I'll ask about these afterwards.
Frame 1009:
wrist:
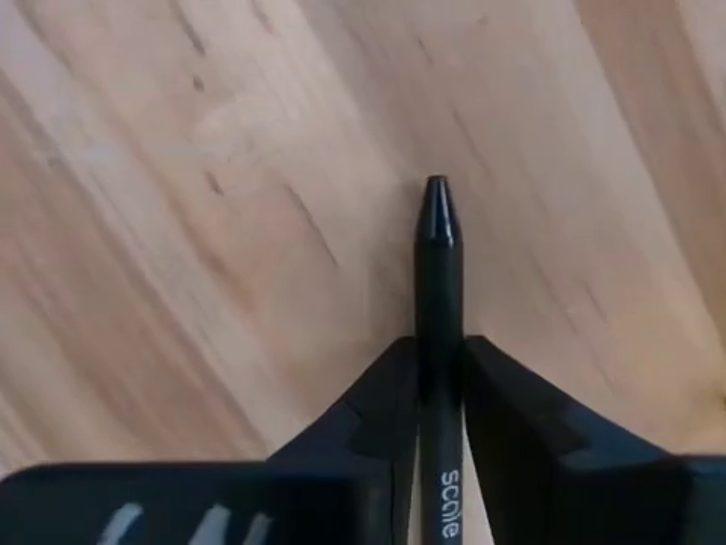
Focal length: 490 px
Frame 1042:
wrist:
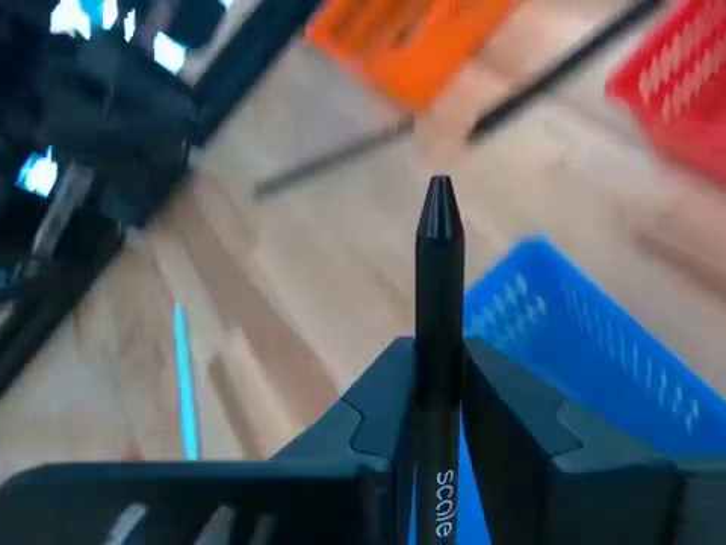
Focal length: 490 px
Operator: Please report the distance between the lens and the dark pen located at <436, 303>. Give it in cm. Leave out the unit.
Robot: 9.2
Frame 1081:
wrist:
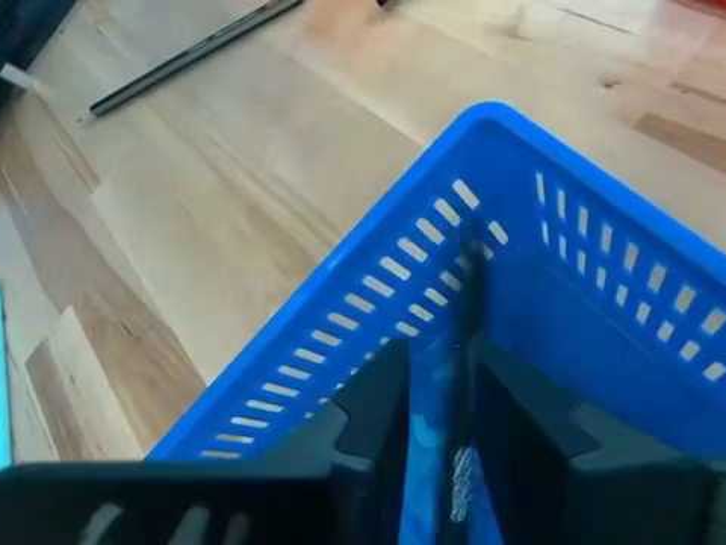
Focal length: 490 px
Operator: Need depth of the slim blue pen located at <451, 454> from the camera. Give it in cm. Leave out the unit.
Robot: 14.5
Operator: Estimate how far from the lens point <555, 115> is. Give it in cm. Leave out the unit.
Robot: 16.2
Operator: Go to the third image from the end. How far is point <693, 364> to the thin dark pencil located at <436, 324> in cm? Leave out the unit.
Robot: 5.8
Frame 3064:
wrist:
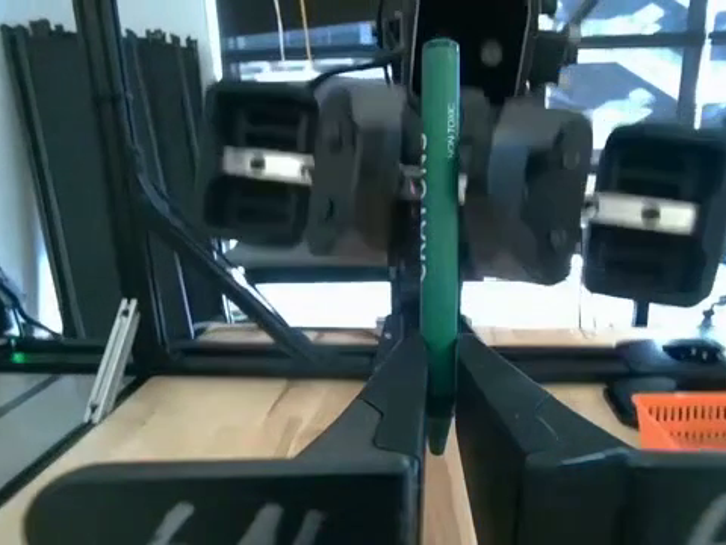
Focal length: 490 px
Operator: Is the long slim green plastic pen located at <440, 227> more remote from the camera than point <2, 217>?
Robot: no
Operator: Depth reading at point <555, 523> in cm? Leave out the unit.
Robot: 4.9
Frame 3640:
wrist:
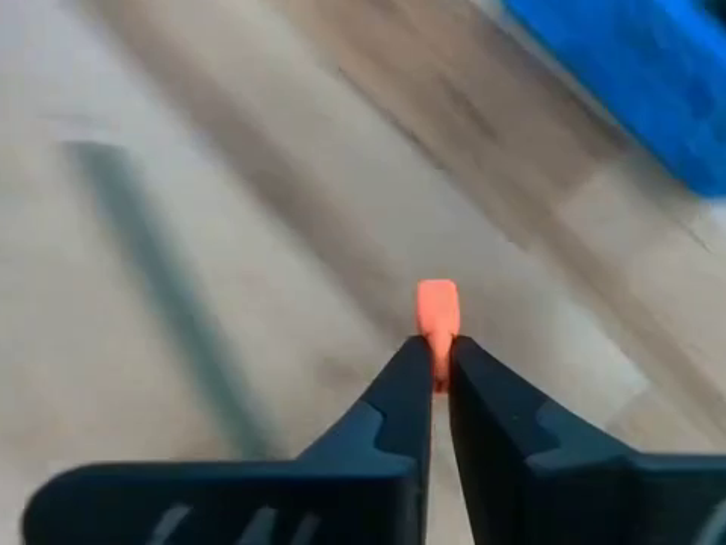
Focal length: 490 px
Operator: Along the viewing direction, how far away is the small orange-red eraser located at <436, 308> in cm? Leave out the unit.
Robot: 11.0
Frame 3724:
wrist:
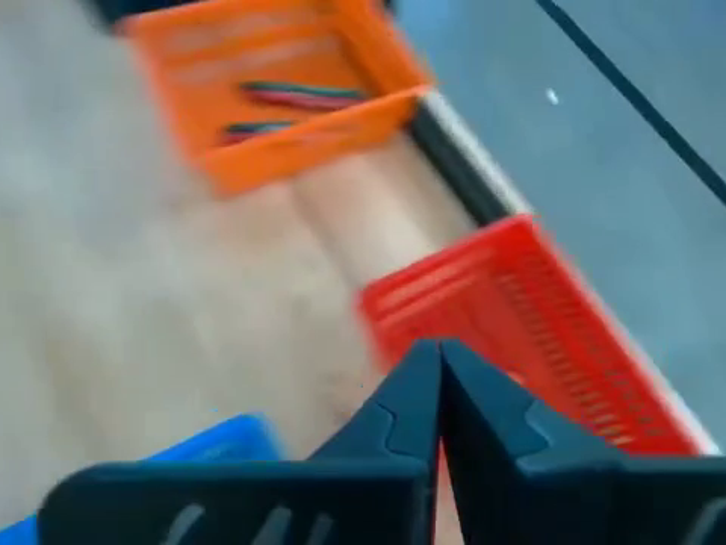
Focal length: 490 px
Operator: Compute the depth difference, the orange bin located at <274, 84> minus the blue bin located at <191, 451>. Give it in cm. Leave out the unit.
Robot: 13.4
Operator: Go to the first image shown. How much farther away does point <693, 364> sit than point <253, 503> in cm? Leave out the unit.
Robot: 6.4
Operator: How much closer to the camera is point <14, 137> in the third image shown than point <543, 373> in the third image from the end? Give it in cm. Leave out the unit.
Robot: 23.8
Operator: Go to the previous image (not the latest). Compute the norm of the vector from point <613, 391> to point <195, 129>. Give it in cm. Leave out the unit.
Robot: 13.5
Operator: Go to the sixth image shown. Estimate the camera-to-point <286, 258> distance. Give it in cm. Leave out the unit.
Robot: 30.2
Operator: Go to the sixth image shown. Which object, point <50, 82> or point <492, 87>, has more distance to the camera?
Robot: point <492, 87>
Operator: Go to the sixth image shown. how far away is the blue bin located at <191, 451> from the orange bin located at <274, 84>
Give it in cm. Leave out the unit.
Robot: 24.3
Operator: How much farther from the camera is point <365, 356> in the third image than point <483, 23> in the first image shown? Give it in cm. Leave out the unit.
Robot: 6.5
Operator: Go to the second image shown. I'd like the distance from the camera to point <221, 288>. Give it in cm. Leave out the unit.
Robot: 40.9
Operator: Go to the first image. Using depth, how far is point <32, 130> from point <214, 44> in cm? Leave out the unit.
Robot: 4.1
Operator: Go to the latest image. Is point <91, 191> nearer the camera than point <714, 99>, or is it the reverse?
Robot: point <91, 191>
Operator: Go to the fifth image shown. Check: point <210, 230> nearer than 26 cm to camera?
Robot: yes
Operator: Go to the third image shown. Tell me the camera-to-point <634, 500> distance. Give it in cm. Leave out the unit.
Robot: 4.3
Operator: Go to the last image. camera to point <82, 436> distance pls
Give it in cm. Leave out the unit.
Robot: 25.3
